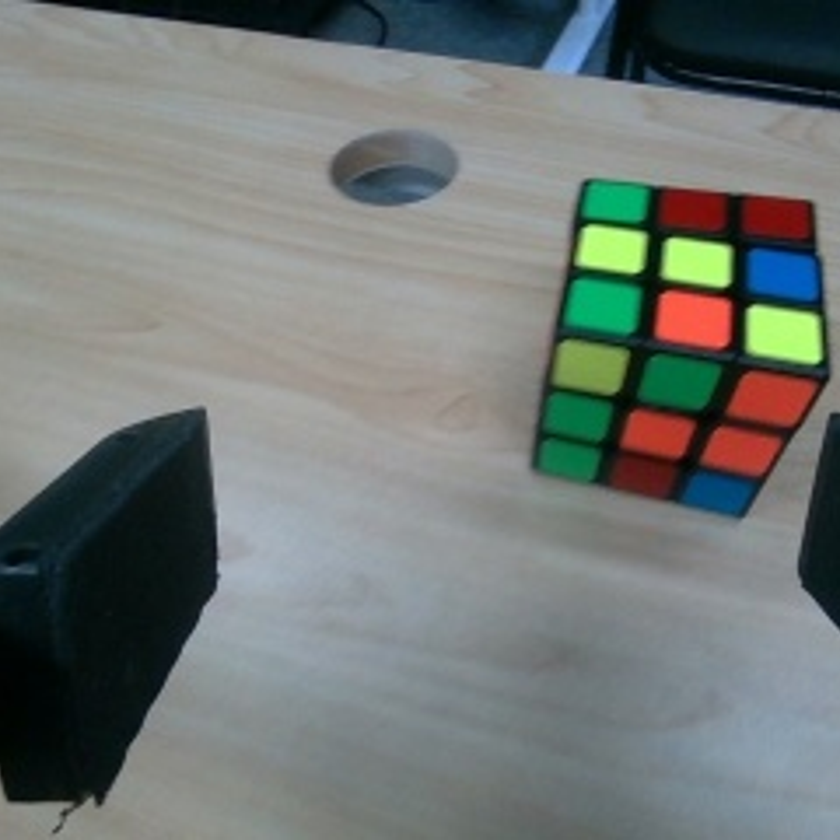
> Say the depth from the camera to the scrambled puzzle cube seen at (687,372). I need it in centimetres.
about 15.6 centimetres
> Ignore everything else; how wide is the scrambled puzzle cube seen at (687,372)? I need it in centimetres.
about 5.4 centimetres
